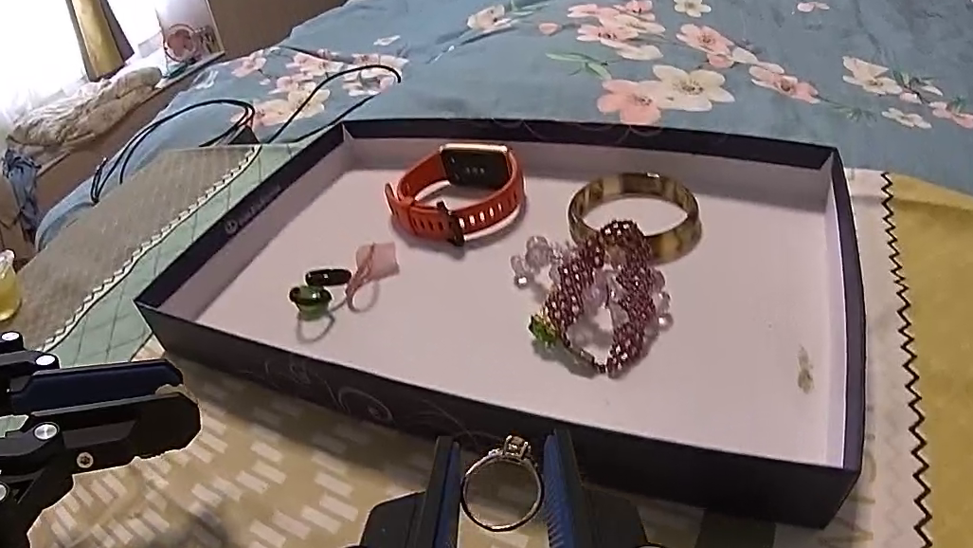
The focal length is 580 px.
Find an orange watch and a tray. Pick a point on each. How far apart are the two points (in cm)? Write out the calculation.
Orange watch: pixel (486, 166), depth ≈ 30.2 cm
Tray: pixel (718, 418), depth ≈ 18.1 cm
Difference across the image ≈ 13.7 cm
Depth difference = 30.2 − 18.1 = 12.1 cm
Distance = √(difference across the image² + depth difference²) = √(13.7² + 12.1²) = 18.3 cm
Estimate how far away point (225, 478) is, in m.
0.196
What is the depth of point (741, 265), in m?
0.235
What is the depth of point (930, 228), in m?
0.225
